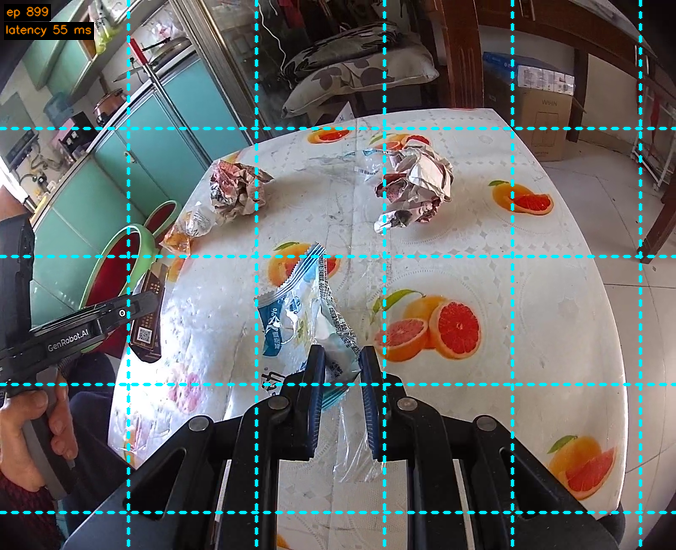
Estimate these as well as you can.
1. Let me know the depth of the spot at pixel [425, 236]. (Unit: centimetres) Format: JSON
{"result_cm": 21.4}
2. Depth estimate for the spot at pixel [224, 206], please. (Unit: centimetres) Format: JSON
{"result_cm": 28.1}
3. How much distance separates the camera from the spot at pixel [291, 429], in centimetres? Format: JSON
{"result_cm": 6.8}
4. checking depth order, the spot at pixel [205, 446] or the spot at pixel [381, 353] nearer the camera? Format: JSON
{"result": "spot at pixel [205, 446]"}
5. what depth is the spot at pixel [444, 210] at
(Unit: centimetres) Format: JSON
{"result_cm": 22.3}
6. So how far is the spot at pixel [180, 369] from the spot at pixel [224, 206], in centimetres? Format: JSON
{"result_cm": 19.1}
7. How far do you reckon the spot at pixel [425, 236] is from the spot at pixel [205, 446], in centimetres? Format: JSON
{"result_cm": 21.3}
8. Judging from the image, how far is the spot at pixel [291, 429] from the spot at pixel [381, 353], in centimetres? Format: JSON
{"result_cm": 11.6}
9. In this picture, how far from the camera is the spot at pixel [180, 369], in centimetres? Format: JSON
{"result_cm": 21.4}
